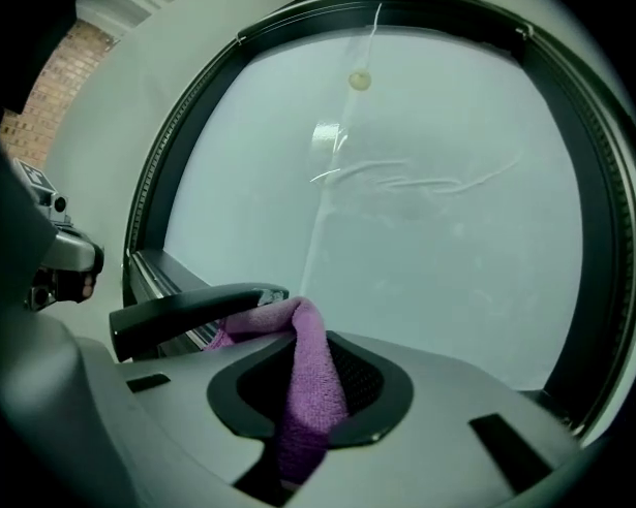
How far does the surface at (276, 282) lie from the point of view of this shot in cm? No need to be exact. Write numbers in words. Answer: Eighteen centimetres
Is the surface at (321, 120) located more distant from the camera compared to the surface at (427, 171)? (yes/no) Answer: Yes
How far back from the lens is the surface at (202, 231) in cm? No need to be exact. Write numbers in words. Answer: Twenty-five centimetres
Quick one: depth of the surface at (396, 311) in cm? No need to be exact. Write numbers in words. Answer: Fourteen centimetres
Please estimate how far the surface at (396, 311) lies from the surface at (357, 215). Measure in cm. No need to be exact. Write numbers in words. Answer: Ten centimetres
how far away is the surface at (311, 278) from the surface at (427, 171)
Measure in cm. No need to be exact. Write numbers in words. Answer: Seventeen centimetres
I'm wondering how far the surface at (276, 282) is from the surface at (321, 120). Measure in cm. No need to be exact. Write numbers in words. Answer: Twenty-three centimetres
